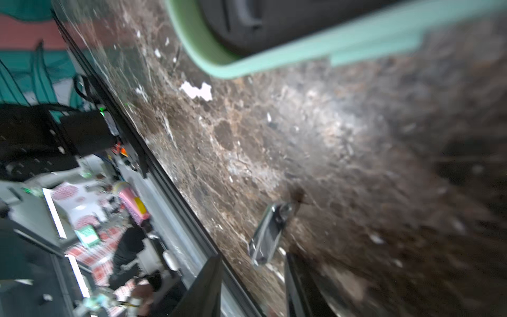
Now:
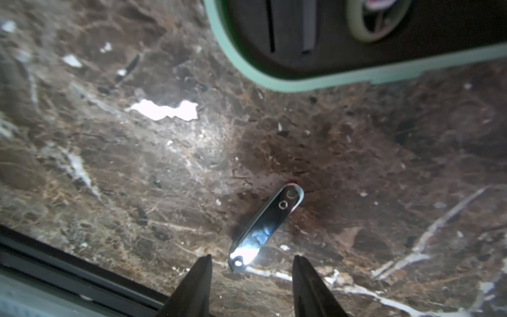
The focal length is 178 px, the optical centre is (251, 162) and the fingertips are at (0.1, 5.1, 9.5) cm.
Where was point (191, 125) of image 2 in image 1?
[209, 105]
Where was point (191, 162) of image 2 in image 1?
[212, 138]
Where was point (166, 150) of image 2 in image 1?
[199, 124]
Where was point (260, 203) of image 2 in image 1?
[259, 194]
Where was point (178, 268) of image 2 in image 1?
[214, 221]
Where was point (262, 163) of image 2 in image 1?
[257, 154]
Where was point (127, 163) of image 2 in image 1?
[184, 129]
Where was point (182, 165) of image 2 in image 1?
[208, 138]
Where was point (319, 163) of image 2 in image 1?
[311, 171]
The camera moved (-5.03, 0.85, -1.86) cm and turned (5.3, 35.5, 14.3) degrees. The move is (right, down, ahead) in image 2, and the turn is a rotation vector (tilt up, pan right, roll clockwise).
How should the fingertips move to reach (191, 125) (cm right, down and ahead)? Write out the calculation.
Same point in image 1: (209, 105)
Lens distortion: small
Without the rotation = (209, 105) rotated by (-5.3, -35.5, -14.3) degrees = (32, 135)
Parallax in x = 32 − 191 = -159 px
Pixels from centre = 32 − 251 = -219 px
Depth = (focal length × move right − pixels from centre × move ahead) ÷ parallax = (178 × (-5.03) − (-219) × (-1.86)) ÷ (-159) = (-895.34 − 407.34) ÷ (-159) = -1302.68 ÷ (-159) = 8.2 cm
Right of the camera = (x − centre x) × depth ÷ focal length = (191 − 251) × 8.2 ÷ 178 = -2.8 cm
Down from the camera = (y − centre y) × depth ÷ focal length = (125 − 162) × 8.2 ÷ 178 = -1.7 cm
Offset = (right, down, depth) − fingertips = (-2.8, -1.7, 8.2) − (0.1, 5.1, 9.5) = (-2.9, -6.8, -1.3) cm
Between the fingers? no
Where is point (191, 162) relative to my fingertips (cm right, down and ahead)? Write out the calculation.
Same point in image 1: (212, 138)
Lens distortion: small
Without the rotation = (212, 138) rotated by (-5.3, -35.5, -14.3) degrees = (51, 181)
Parallax in x = 51 − 191 = -140 px
Pixels from centre = 51 − 251 = -200 px
Depth = (focal length × move right − pixels from centre × move ahead) ÷ parallax = (178 × (-5.03) − (-200) × (-1.86)) ÷ (-140) = (-895.34 − 372) ÷ (-140) = -1267.34 ÷ (-140) = 9.1 cm
Right of the camera = (x − centre x) × depth ÷ focal length = (191 − 251) × 9.1 ÷ 178 = -3.1 cm
Down from the camera = (y − centre y) × depth ÷ focal length = (162 − 162) × 9.1 ÷ 178 = 0.0 cm
Offset = (right, down, depth) − fingertips = (-3.1, 0.0, 9.1) − (0.1, 5.1, 9.5) = (-3.2, -5.1, -0.4) cm
Between the fingers? no
